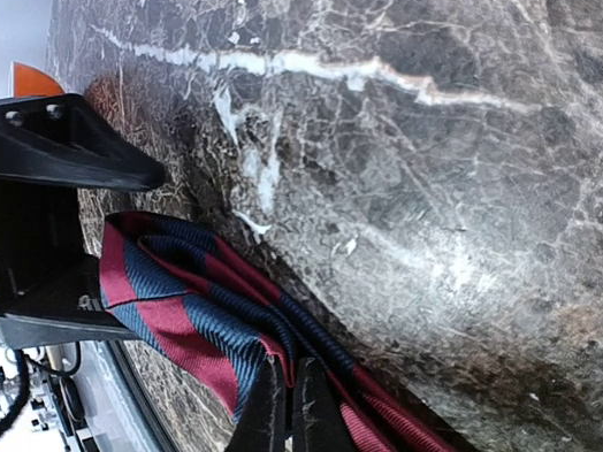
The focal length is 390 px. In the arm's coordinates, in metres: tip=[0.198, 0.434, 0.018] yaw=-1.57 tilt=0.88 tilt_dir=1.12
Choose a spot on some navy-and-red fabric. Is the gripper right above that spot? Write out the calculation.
Navy-and-red fabric: pixel (176, 284)
Spot straight below the gripper: (311, 365)
Error right in the picture ≈ -0.028 m
Error up in the picture ≈ 0.022 m
Picture right, in the arm's axes = (cos(yaw), sin(yaw)) = (cos(-1.57), sin(-1.57)) = (0.001, -1.000)
Picture up, in the arm's axes = (-sin(yaw), cos(yaw)) = (1.000, 0.001)
Move = error right × picture right + error up × picture up = -0.028 × (0.001, -1.000) + 0.022 × (1.000, 0.001) = (0.022, 0.028) m
Target = tip + move = (0.198, 0.434) + (0.022, 0.028) = (0.220, 0.462) m
Length of the move = √(0.022² + 0.028²) = 0.036 m
Lined up (within 0.02 m)? 0.036 ≥ 0.02, so no
